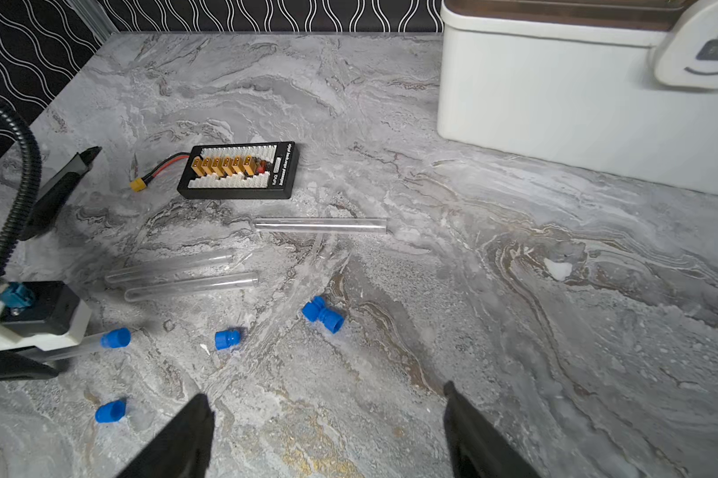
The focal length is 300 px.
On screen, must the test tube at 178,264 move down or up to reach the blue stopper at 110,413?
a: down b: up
a
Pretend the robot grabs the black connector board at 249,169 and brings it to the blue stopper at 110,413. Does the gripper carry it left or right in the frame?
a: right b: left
b
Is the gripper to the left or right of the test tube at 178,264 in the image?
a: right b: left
a
